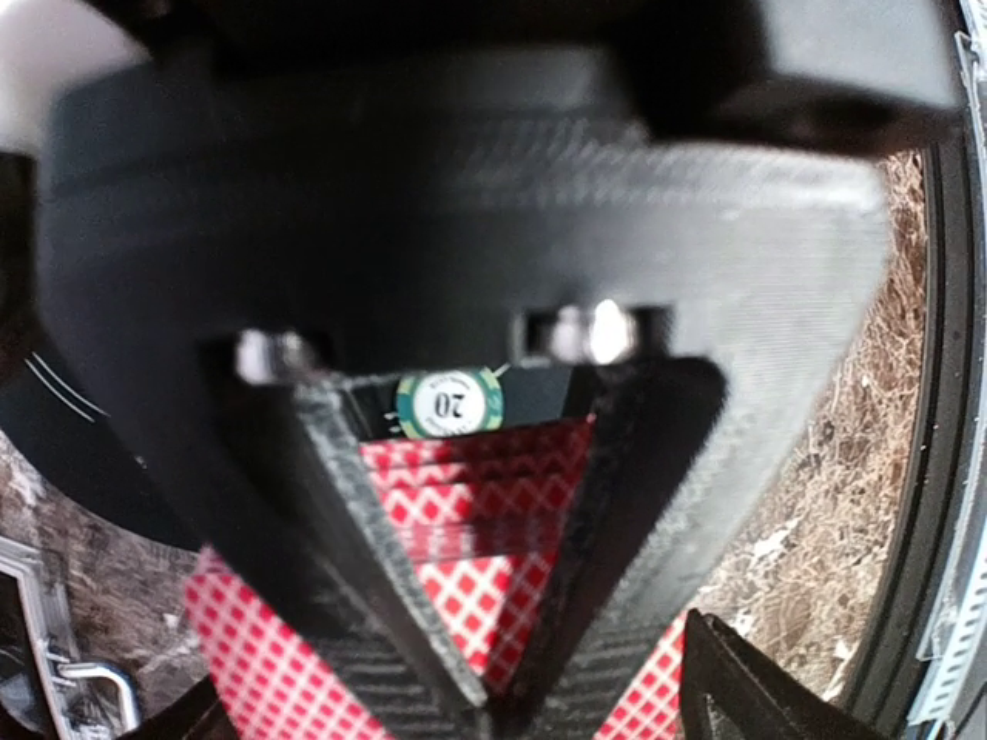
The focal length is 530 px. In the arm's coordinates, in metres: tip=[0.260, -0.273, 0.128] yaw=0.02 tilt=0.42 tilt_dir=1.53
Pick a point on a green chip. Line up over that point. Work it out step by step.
Green chip: pixel (454, 401)
Spot straight below the gripper: (482, 508)
Gap right in the picture ≈ -0.010 m
Gap up in the picture ≈ 0.043 m
Picture right, in the arm's axes = (cos(yaw), sin(yaw)) = (cos(0.02), sin(0.02)) = (1.000, 0.020)
Picture up, in the arm's axes = (-sin(yaw), cos(yaw)) = (-0.020, 1.000)
Move = gap right × picture right + gap up × picture up = -0.010 × (1.000, 0.020) + 0.043 × (-0.020, 1.000) = (-0.011, 0.043) m
Target = tip + move = (0.260, -0.273) + (-0.011, 0.043) = (0.249, -0.230) m
Distance to move = √((-0.011)² + 0.043²) = 0.044 m
Lined up to begin with (within 0.02 m)? 0.044 ≥ 0.02, so no
